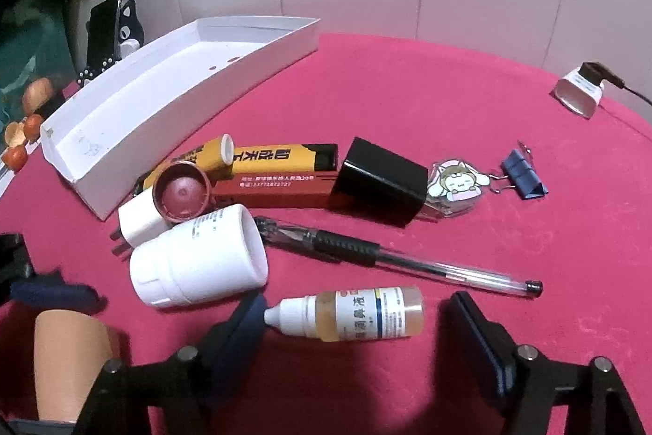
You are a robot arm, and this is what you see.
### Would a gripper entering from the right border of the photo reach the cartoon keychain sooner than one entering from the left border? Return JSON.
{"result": "yes"}

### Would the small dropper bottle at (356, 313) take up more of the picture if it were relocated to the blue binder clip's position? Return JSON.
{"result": "no"}

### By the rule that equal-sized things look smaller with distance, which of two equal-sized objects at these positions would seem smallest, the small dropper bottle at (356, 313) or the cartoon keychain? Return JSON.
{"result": "the cartoon keychain"}

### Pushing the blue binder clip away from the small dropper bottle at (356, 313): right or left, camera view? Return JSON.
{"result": "right"}

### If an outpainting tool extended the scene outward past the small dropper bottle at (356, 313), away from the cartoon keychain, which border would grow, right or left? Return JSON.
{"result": "left"}

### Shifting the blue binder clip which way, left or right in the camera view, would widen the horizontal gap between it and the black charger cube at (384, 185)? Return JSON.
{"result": "right"}

